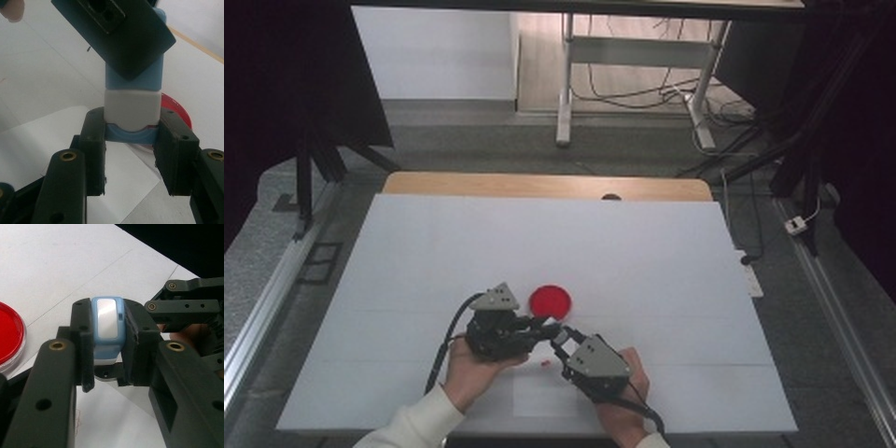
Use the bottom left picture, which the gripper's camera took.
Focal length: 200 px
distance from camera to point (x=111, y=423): 17.6 centimetres.
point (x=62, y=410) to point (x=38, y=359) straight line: 2.5 centimetres.
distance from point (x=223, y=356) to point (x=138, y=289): 21.7 centimetres.
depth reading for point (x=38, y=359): 6.9 centimetres.
